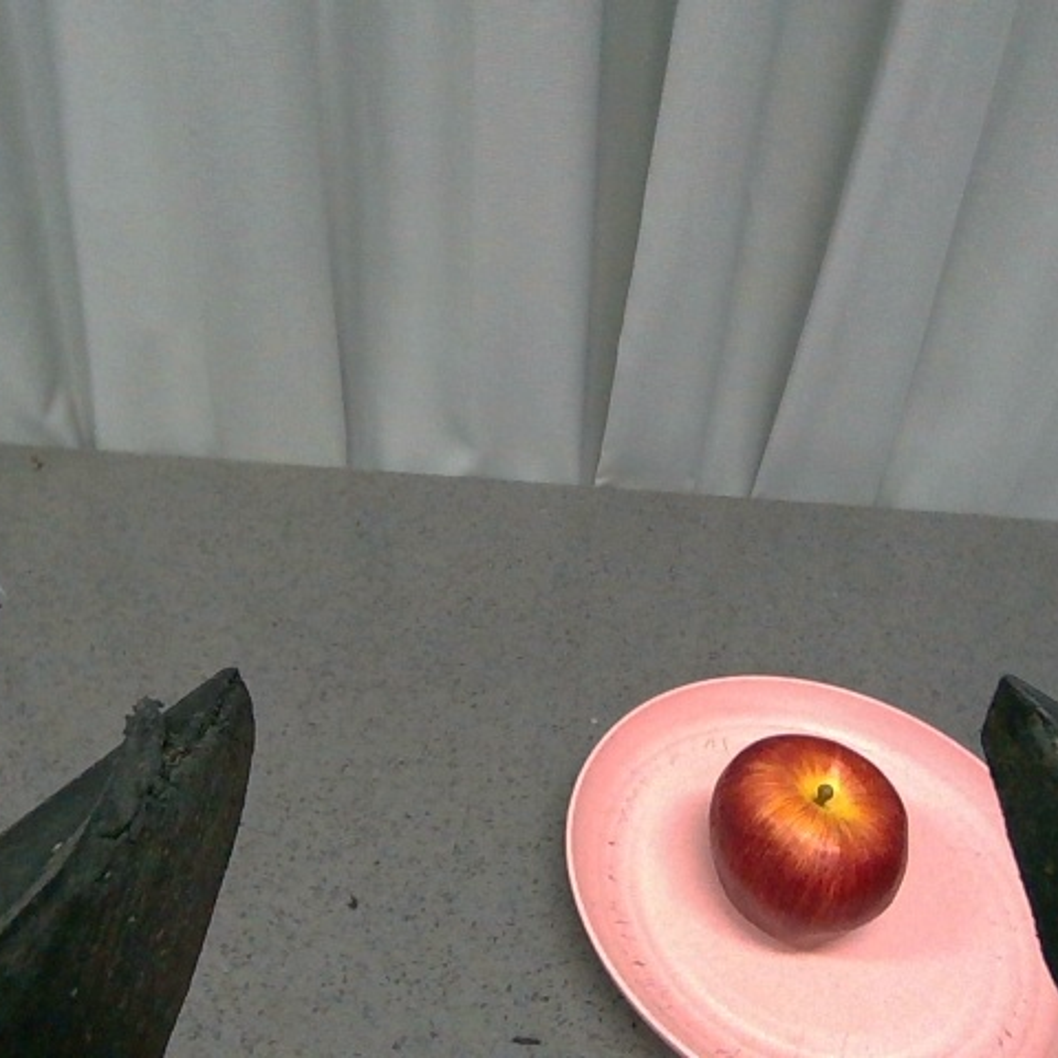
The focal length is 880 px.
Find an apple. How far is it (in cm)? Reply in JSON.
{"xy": [807, 821], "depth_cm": 34.9}
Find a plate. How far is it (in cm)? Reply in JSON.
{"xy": [944, 975], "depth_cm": 36.9}
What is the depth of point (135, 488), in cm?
67.2
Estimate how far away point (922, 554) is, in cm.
66.9
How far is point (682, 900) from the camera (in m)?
0.39
